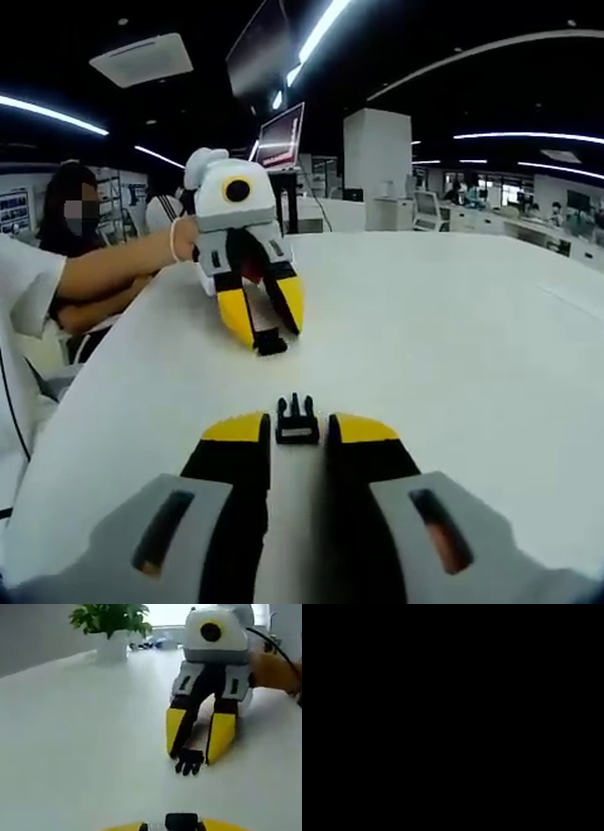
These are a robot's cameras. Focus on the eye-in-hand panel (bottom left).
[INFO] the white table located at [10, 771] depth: 0.202 m.
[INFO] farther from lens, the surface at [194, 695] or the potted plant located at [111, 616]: The potted plant located at [111, 616].
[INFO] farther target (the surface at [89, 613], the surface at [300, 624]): The surface at [300, 624].
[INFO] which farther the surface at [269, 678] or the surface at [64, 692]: The surface at [64, 692].
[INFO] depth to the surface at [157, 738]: 0.254 m.
